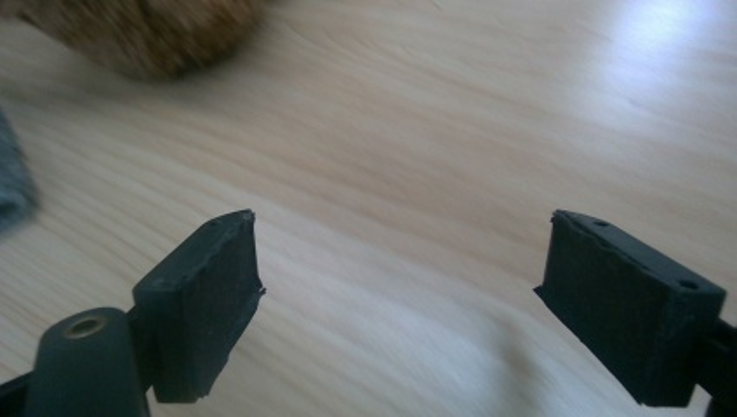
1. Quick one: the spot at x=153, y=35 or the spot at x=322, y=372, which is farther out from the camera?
the spot at x=153, y=35
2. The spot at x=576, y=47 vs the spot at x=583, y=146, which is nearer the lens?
the spot at x=583, y=146
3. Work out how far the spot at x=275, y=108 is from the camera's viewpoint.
approx. 19.6 centimeters
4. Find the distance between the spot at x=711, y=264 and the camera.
approx. 12.8 centimeters
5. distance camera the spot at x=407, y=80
approx. 20.1 centimeters
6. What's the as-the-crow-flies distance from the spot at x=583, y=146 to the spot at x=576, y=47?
approx. 7.8 centimeters
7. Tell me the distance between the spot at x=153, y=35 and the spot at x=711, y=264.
approx. 24.9 centimeters
